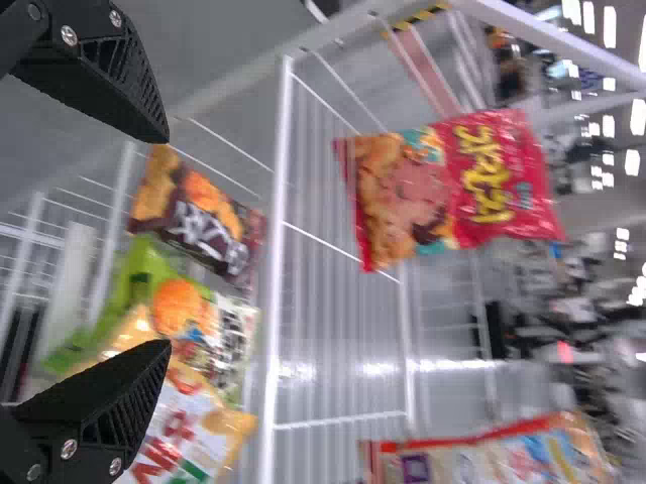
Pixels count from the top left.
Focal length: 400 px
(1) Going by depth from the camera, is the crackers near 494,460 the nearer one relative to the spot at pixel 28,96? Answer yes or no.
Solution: Yes
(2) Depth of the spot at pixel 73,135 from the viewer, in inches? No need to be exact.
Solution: I'd estimate 46 inches.
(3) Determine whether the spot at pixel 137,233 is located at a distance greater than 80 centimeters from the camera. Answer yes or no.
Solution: No
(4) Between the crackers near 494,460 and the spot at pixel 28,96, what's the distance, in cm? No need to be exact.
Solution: My estimate is 136 centimeters.
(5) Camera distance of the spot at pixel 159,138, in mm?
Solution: It's 150 millimeters away.
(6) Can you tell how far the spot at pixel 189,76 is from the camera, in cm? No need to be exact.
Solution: 158 centimeters or so.
